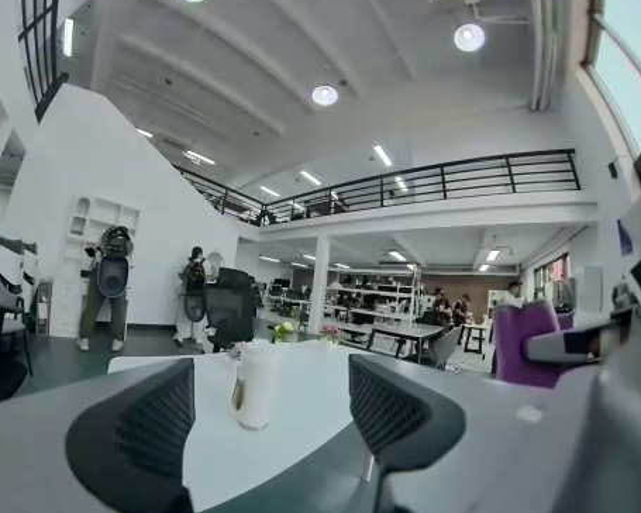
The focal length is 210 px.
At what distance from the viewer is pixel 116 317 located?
1.684m

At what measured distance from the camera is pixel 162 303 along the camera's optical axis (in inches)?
112.03

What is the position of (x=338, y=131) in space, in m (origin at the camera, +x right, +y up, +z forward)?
(0.627, 3.548, 5.671)

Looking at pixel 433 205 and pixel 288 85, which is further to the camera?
pixel 288 85

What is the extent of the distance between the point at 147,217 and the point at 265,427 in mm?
3530

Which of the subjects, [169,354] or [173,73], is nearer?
[169,354]

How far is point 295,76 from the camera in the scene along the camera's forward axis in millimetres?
4700

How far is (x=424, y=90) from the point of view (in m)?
4.310

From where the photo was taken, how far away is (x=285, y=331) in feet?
3.155

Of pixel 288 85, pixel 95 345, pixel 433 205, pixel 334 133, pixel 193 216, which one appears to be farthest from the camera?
pixel 334 133

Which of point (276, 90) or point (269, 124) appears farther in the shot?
point (269, 124)

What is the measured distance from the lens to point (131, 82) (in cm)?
348.6

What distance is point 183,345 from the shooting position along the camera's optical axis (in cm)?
250.6

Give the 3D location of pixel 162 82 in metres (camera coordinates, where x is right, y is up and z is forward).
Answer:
(-4.137, 5.021, 3.901)

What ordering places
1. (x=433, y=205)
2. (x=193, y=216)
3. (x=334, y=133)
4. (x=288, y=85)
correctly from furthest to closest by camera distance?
(x=334, y=133), (x=288, y=85), (x=433, y=205), (x=193, y=216)

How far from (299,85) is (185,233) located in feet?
16.641

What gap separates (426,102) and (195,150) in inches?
305.45

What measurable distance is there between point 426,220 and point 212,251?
406.8 cm

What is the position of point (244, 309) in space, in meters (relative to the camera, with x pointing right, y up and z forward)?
(-0.621, -0.445, 1.654)

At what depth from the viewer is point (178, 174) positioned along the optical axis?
10.031 ft

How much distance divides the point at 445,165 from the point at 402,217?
56.50 inches

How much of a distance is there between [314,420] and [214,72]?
7129 millimetres

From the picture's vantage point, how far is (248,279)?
173.7cm
